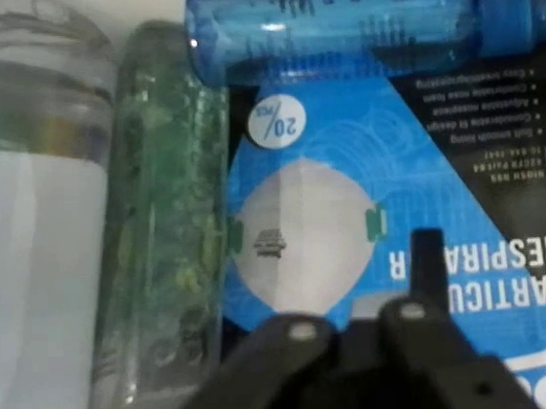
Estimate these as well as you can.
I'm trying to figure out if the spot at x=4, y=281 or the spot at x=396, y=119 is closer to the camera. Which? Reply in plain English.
I'd say the spot at x=4, y=281.
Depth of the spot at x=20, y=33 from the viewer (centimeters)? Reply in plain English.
About 23.7 cm from the camera.
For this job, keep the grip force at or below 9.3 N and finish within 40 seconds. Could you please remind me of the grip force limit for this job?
9.3 N
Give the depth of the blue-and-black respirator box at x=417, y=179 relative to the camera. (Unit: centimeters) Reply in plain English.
It's 23.6 cm away.
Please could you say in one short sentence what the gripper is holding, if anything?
The gripper doesn't appear to be holding anything.
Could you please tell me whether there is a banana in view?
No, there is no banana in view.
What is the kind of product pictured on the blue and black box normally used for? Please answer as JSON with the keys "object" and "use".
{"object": "respirator mask", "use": "covering the nose and mouth to filter particles from the air while breathing"}
